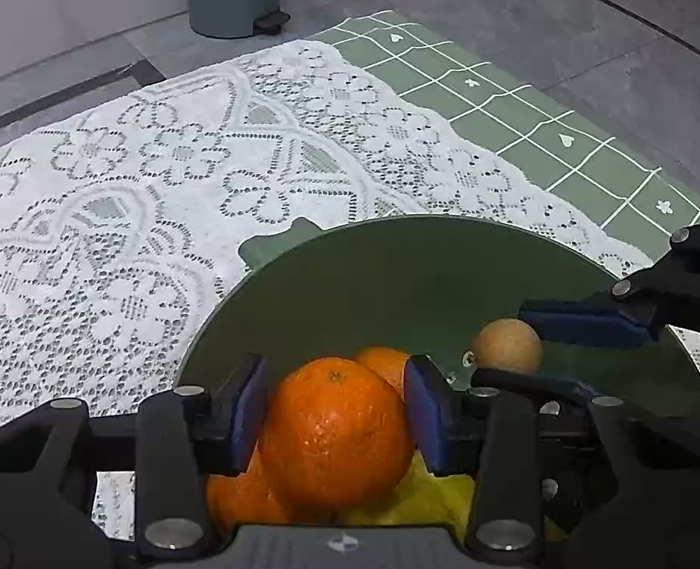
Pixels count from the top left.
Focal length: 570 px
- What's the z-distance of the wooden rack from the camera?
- There isn't a wooden rack in this view.
- Find the tan fruit. Give the pixel, then the depth in cm.
- (508, 347), 20 centimeters
- Locate a green checked tablecloth and estimate the distance from the camera (cm).
- (529, 124), 44 centimeters
- Give a pixel on a green bowl, and its distance along the optical axis in cm.
- (340, 275), 23 centimeters
- Determine whether pixel (653, 151) is positioned at a distance of less than 60 centimeters from the camera.
- No.
- Tell me how far it is between pixel (564, 370) and the yellow fruit near (415, 495).
- About 11 centimeters.
- Find the depth of pixel (269, 492).
- About 15 centimeters.
